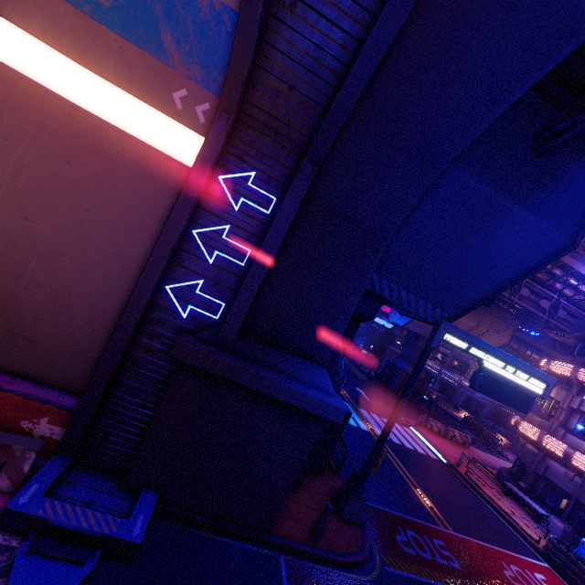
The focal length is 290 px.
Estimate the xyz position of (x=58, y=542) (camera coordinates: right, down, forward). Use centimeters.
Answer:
(-428, 457, 534)

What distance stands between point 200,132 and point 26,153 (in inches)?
149

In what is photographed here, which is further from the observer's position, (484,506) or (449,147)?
(484,506)

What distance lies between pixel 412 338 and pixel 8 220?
1421 inches

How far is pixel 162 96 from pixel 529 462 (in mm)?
27030

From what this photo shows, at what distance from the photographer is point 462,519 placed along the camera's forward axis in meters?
13.6

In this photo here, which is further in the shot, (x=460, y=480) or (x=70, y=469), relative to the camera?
(x=460, y=480)

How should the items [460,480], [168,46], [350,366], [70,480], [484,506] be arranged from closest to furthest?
[168,46]
[70,480]
[484,506]
[460,480]
[350,366]

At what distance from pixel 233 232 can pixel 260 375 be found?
344cm

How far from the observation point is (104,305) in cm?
721

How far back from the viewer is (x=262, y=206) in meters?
7.07

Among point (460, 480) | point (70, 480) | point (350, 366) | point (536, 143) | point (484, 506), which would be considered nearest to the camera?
point (70, 480)

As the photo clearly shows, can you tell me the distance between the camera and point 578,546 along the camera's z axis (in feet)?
48.2

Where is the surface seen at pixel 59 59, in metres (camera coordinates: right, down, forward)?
(-5.18, -5.18, 6.52)

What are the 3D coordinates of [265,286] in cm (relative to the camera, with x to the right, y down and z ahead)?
(-68, -15, 734)

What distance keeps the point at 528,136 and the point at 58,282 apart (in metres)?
12.5

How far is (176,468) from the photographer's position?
23.0ft

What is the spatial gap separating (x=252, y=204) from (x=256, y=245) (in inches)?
38.3

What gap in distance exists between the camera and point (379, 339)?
65.7m

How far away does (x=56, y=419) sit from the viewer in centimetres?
677

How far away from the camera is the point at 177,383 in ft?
22.3

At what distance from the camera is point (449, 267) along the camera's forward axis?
9711 mm
